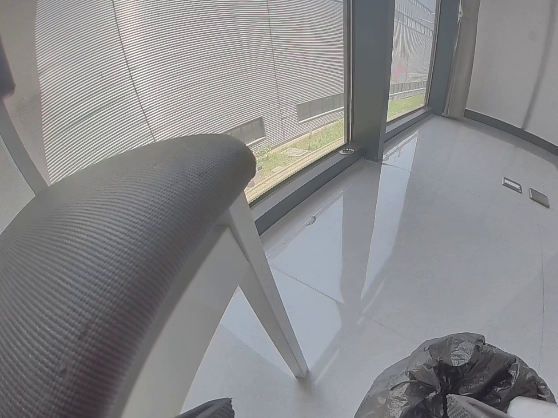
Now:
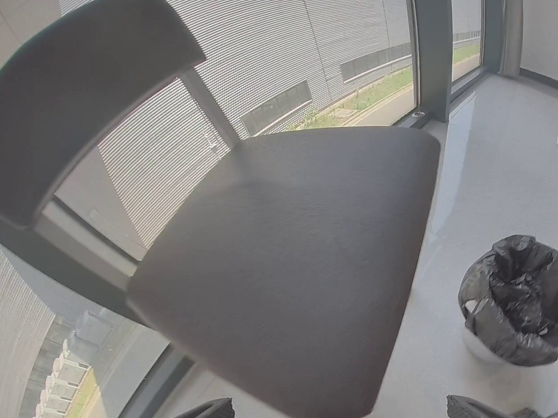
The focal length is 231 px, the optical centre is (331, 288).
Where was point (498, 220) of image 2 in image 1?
[433, 282]
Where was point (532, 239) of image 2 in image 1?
[478, 343]
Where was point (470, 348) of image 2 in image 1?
out of view
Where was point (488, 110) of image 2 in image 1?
[428, 151]
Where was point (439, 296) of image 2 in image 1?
[345, 398]
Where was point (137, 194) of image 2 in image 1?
out of view
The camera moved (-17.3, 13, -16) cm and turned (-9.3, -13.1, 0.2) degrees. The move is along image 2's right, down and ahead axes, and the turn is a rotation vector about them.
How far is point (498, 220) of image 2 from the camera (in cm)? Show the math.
Match in image 1: (433, 282)
Lens distortion: too large to triangulate
Depth: about 67.9 cm
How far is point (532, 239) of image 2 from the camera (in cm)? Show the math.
Match in image 1: (478, 343)
Lens distortion: too large to triangulate
Depth: about 36.4 cm
